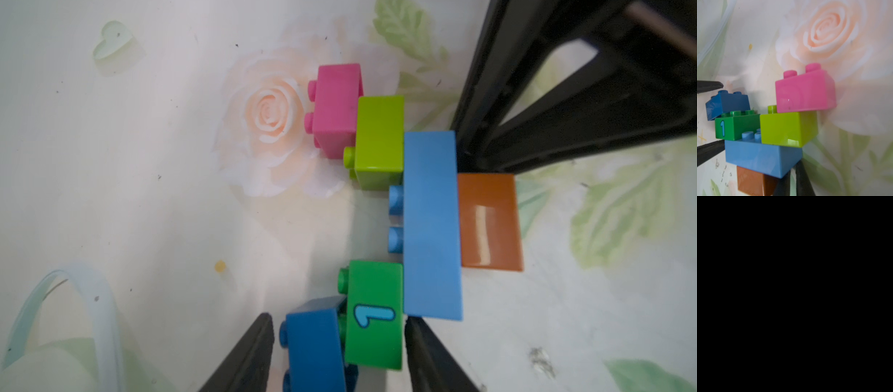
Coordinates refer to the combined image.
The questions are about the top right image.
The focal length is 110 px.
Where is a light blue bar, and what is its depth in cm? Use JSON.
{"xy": [763, 157], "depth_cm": 7.9}
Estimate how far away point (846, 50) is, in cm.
7.9
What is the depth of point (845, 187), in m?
0.080
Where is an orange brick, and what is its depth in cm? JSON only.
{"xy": [751, 181], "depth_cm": 8.6}
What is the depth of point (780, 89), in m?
0.072
